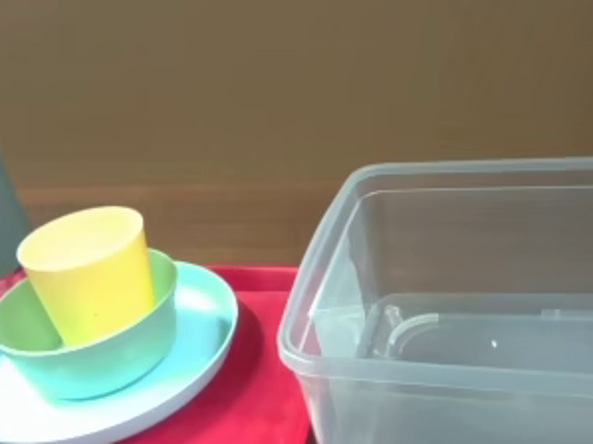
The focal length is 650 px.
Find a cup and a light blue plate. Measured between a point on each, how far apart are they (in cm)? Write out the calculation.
Cup: at (84, 252), depth ~ 37.5 cm
Light blue plate: at (44, 425), depth ~ 36.9 cm
Offset in the image plane ~ 10.1 cm
Depth offset = 37.5 - 36.9 = 0.6 cm
Straight-line distance = sqrt(offset in the image plane**2 + depth offset**2) = sqrt(10.1**2 + 0.6**2) = 10.1 cm
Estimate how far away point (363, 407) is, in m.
0.246
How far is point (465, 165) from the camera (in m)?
0.380
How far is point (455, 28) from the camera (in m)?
0.566
